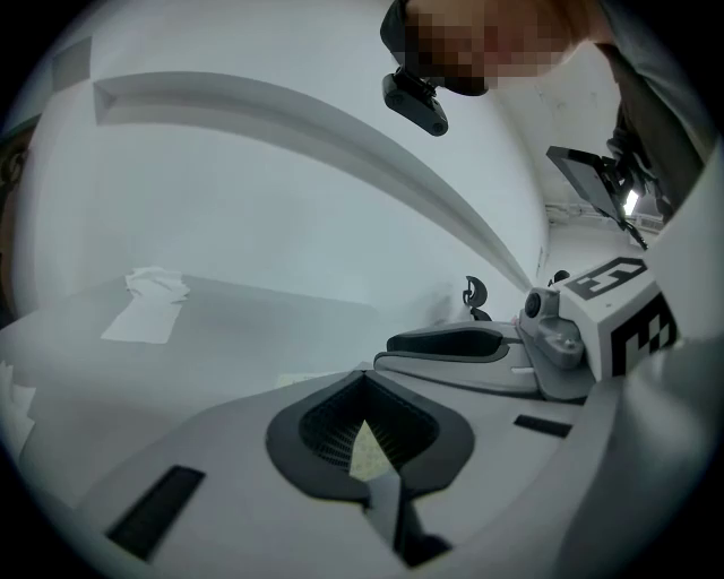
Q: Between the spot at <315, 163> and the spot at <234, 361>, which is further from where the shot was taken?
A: spot at <315, 163>
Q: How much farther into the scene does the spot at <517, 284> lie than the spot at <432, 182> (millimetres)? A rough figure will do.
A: 1245
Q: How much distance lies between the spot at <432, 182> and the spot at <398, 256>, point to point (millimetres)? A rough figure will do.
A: 449
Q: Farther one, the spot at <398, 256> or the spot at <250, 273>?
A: spot at <398, 256>
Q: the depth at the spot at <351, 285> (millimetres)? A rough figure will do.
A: 827
